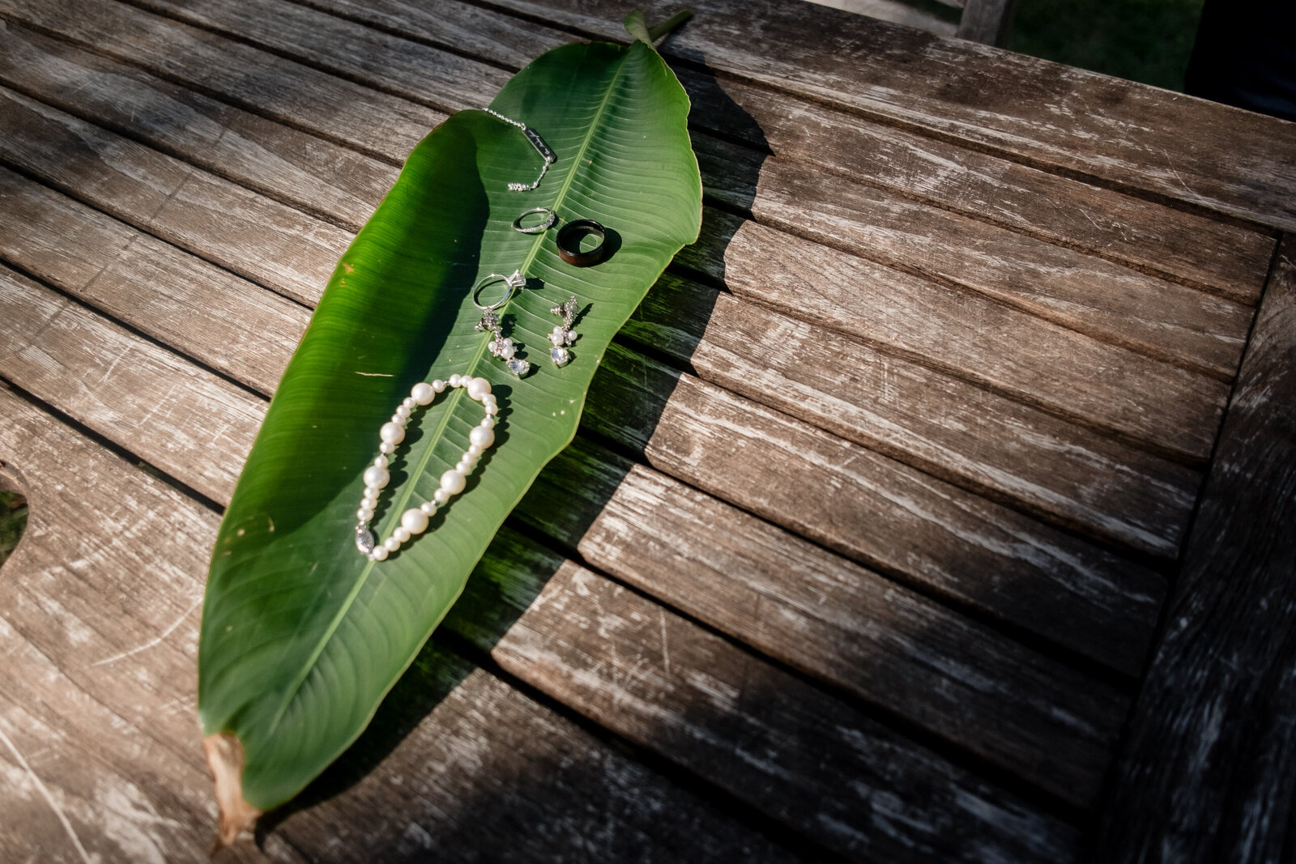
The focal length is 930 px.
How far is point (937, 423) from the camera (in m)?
0.361
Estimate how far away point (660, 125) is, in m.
0.428
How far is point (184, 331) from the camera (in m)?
0.412
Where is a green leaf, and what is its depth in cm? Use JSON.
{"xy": [393, 339], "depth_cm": 36.7}
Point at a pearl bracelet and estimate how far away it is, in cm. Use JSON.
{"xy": [447, 479], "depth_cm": 33.3}
